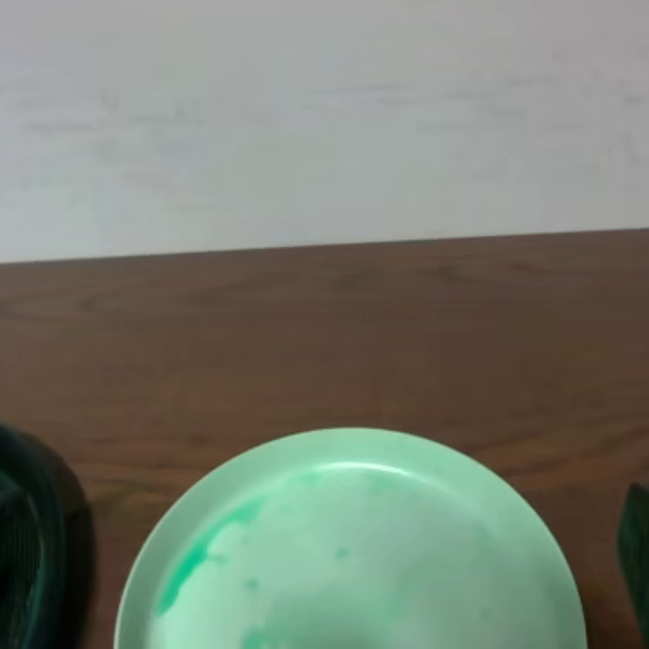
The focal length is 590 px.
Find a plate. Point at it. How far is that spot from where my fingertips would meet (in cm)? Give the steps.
Where the fingertips would meet: pixel (316, 536), depth ≈ 9.5 cm
Plate: pixel (352, 541), depth ≈ 28.1 cm
Forward = object depth - fingertip depth = 28.1 - 9.5 = 18.6 cm
Right of the fingertips ≈ 1.7 cm
Down from the fingertips ≈ 7.1 cm
Straight-line distance = √(forward² + right² + down²) = √(18.6² + 1.7² + 7.1²) = 20.0 cm
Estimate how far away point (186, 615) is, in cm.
25.6
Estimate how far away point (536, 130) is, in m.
0.559
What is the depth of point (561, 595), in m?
0.234
